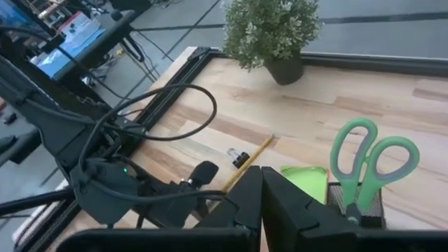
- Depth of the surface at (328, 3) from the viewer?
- The range from the camera to the surface at (328, 3) is 2296 millimetres.
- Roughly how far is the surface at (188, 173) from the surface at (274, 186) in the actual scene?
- A string stretched from the surface at (188, 173) to the surface at (274, 186) would measure 479 millimetres.
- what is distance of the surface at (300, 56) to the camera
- Relative to the camera, the surface at (300, 56) sits at a depth of 544 millimetres.
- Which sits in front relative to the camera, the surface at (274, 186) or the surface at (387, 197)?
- Comparing the surface at (274, 186) with the surface at (387, 197), the nearer to the camera is the surface at (274, 186).
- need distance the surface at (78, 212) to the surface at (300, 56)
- The distance from the surface at (78, 212) to the surface at (300, 56) is 634 millimetres.
